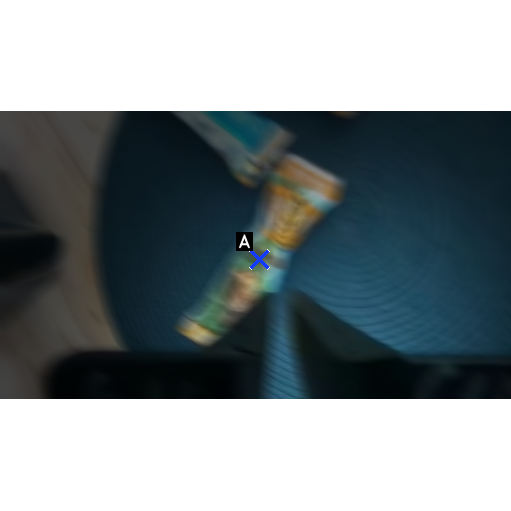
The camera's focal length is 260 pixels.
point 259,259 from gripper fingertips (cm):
7
